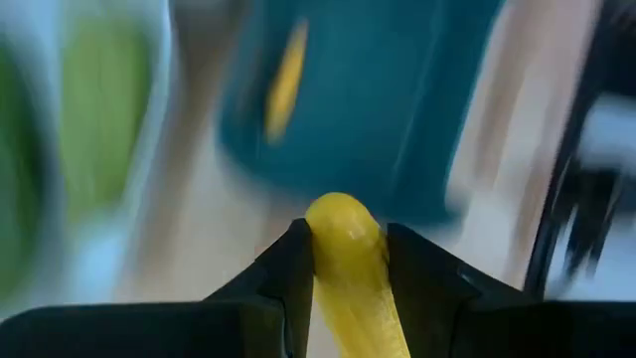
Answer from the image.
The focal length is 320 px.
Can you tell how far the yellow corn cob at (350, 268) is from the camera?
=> 3.9 in
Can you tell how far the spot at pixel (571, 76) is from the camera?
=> 10.4 in
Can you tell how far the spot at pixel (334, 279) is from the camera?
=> 4.0 in
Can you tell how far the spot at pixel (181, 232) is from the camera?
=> 8.5 in
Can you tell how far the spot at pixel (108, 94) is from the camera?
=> 6.9 in
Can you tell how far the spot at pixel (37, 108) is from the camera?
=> 7.2 in
